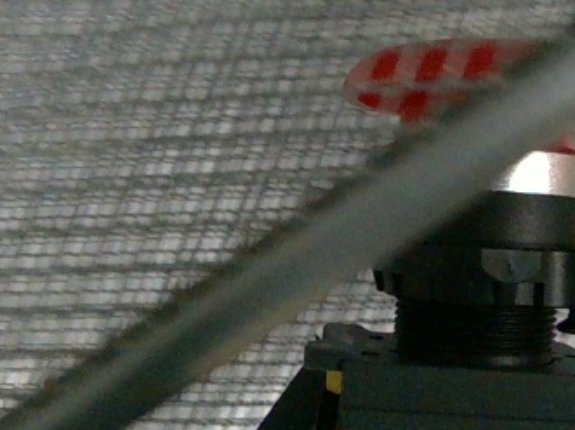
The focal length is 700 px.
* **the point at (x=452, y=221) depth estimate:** 0.081 m
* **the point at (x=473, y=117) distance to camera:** 0.087 m
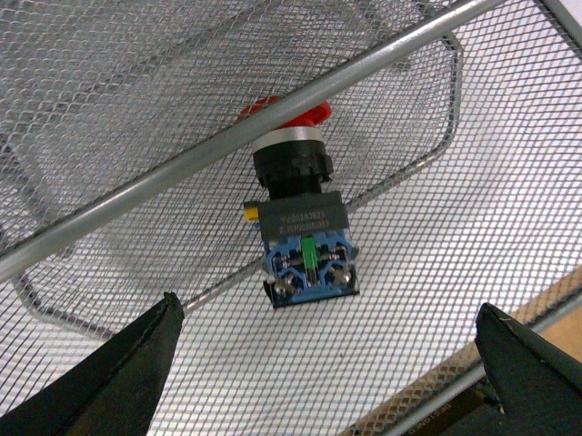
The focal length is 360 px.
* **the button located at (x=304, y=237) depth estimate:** 0.138 m
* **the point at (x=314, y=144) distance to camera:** 0.141 m
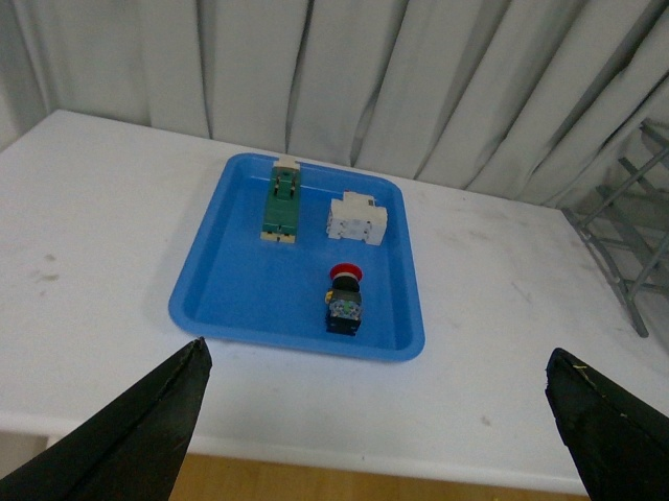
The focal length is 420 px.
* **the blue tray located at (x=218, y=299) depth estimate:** 0.452 m
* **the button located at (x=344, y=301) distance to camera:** 0.448 m
